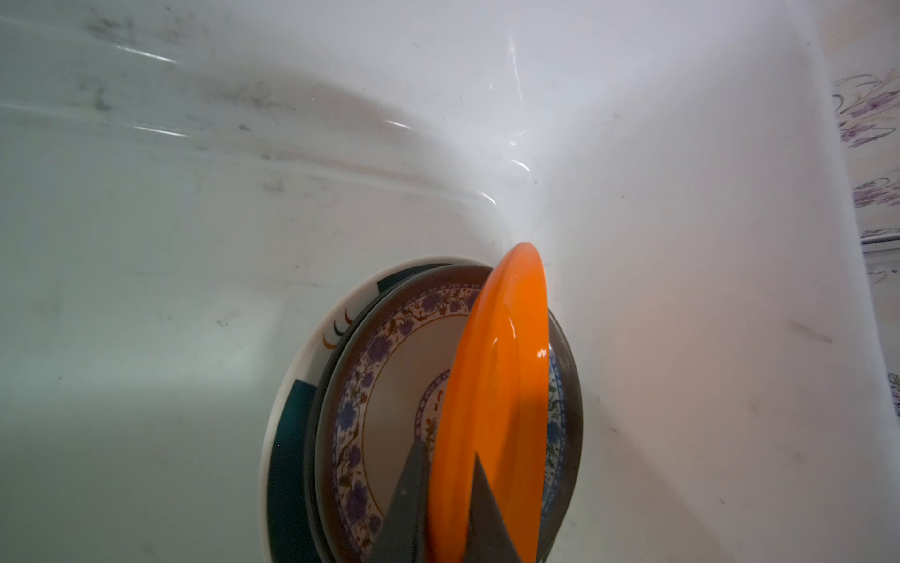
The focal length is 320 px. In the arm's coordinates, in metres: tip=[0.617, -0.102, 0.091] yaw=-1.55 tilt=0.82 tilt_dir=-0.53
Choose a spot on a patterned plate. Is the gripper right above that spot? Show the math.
Patterned plate: pixel (389, 390)
Going straight down, the gripper lands at: (383, 418)
Gap right in the image: about 0.002 m
Gap up in the image: about 0.012 m
Image right, in the arm's axes = (cos(yaw), sin(yaw)) = (cos(-1.55), sin(-1.55)) = (0.021, -1.000)
Image up, in the arm's axes = (-sin(yaw), cos(yaw)) = (1.000, 0.021)
Move = gap right * image right + gap up * image up = 0.002 * (0.021, -1.000) + 0.012 * (1.000, 0.021) = (0.012, -0.002) m
Target = tip + move = (0.617, -0.102) + (0.012, -0.002) = (0.629, -0.104) m
Length of the move = sqrt(0.012^2 + (-0.002)^2) = 0.012 m
Lined up (within 0.02 m)? 0.012 < 0.02, so yes
